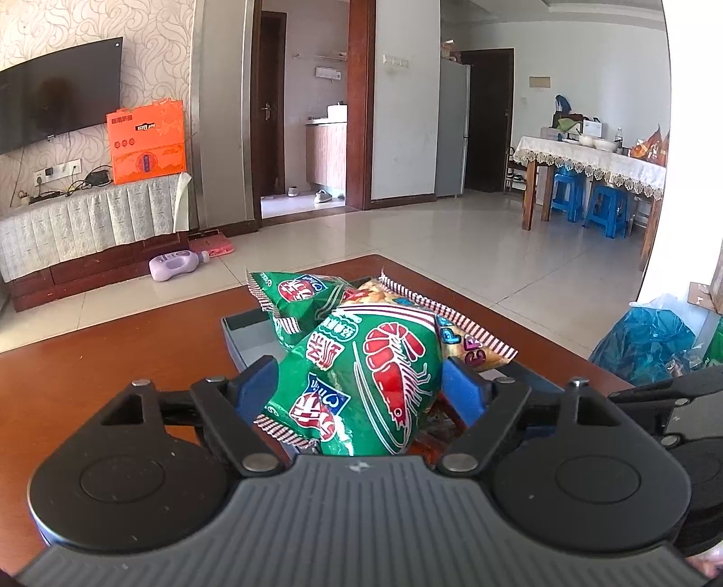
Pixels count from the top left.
**Between the blue sack at <642, 334> and the green shrimp bag at <362, 384>, how far is it (feet)? Round it.**
3 ft

**Between the spot at pixel <645, 300> and the spot at pixel <537, 348>, how far is it (feet)? Round it.**
3 ft

**Between the spot at pixel <625, 142> and the spot at pixel <429, 16>, how far is it (feet)? Round it.**
8 ft

**Between the spot at pixel <550, 100> and the spot at pixel <514, 165>, how far is it (feet)? Round it.**
3 ft

**Work out how far the spot at pixel <514, 165> is from the camera's viewpoint. Use feet. Round it.**
12 ft

**Distance of the spot at pixel <625, 142> from the lens (feet)? Round it.**
8 ft

**From this vantage point, how far off is the spot at pixel <293, 205> (feet)? Round it.**
10 ft

**The blue sack at <642, 334> is how far from the camera (feet)? Round it.**
2 ft

